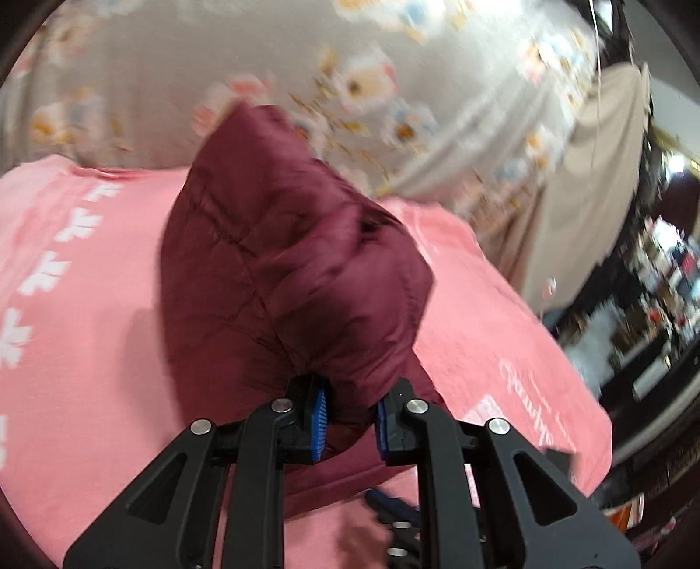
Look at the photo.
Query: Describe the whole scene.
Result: A black gripper with blue inside its jaws is holding a piece of maroon fabric above a pink cloth with white markings. Behind it hangs a pale sheet with a flower pattern, next to a plain beige cloth. On the right is a cluttered, blurry area with many small items.
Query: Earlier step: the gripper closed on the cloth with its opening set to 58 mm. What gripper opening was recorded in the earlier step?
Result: The recorded gripper opening was 58 mm.
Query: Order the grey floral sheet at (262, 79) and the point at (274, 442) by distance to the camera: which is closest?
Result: The point at (274, 442).
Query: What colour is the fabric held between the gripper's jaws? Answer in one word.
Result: Maroon
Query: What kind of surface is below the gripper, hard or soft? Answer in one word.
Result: Soft
